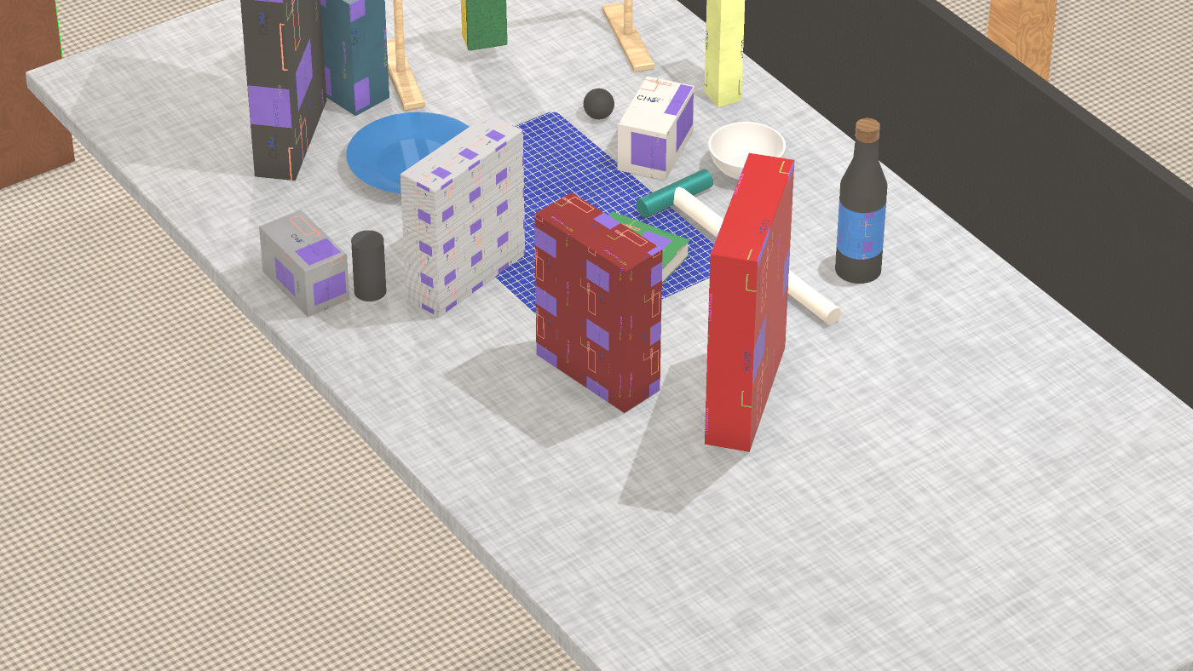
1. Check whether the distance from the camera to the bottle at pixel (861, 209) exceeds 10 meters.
nope
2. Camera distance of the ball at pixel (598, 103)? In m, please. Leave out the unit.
4.48
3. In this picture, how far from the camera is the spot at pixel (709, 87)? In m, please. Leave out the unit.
4.53
